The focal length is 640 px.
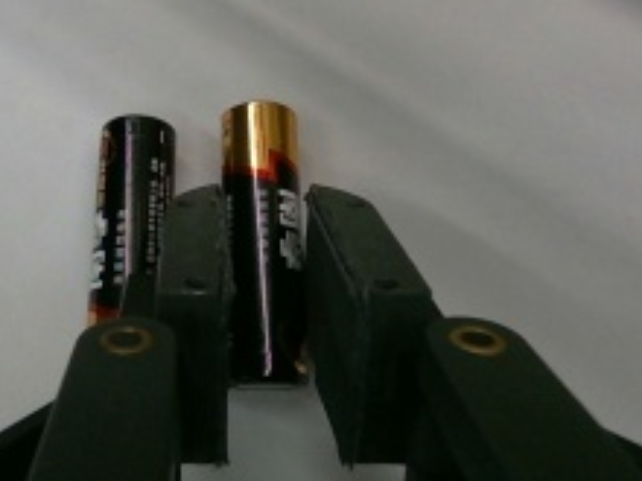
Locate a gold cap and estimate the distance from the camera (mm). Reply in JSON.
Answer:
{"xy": [261, 150], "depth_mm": 96}

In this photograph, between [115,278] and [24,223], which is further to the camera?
[24,223]

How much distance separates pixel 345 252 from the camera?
81 millimetres

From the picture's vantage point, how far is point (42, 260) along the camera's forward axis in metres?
0.11

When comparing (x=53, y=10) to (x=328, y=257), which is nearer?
(x=328, y=257)

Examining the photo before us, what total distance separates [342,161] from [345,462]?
5.9 cm

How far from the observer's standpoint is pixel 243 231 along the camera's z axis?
0.09 metres

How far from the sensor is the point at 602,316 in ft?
0.39

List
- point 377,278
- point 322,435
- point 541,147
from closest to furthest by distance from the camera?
1. point 377,278
2. point 322,435
3. point 541,147

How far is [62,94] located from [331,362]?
0.08 meters

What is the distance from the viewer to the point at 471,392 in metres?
0.06

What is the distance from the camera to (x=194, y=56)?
12.7cm

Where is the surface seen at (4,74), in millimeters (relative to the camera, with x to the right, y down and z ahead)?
(-66, -35, 122)

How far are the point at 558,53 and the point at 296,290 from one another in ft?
0.26

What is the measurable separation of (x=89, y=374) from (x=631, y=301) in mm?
95

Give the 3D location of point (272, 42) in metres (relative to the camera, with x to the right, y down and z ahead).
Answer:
(-0.010, -0.041, 0.130)

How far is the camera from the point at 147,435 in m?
0.05

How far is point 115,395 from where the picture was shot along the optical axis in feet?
0.19
